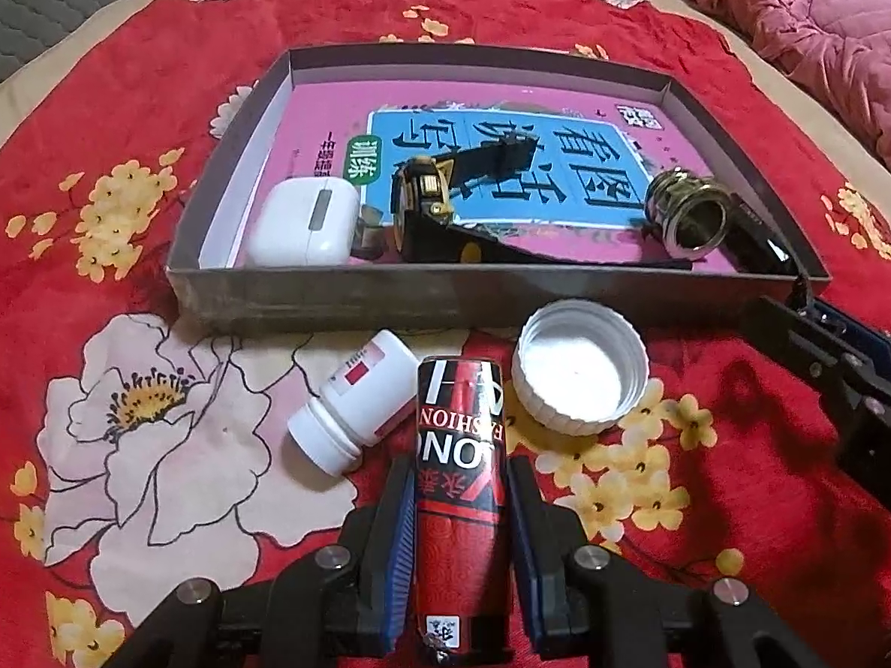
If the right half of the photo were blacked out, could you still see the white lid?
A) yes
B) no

B)

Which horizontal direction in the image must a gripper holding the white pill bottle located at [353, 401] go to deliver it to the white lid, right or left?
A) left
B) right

B)

